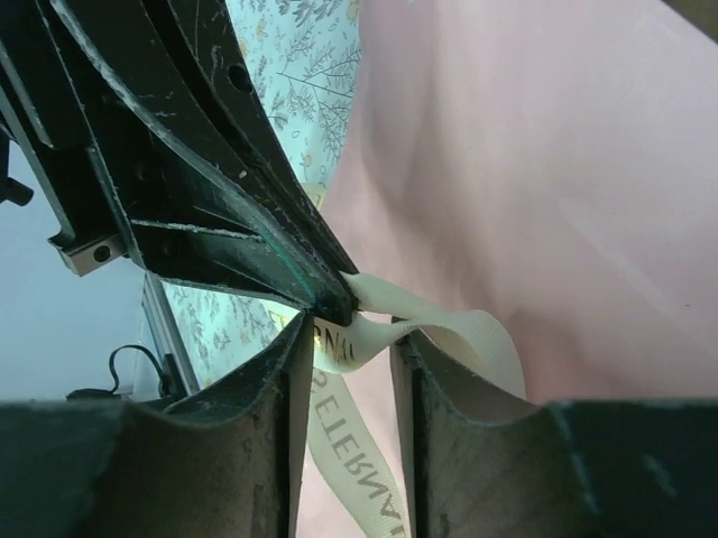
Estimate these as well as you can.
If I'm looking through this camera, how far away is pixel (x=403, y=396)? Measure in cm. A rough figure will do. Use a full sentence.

In this image, the depth of pixel (x=403, y=396) is roughly 8cm.

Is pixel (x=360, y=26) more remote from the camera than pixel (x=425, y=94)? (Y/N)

Y

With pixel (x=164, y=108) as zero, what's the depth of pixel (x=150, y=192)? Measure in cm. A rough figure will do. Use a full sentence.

The distance from the camera to pixel (x=150, y=192) minus the distance to pixel (x=164, y=108) comes out to 3cm.

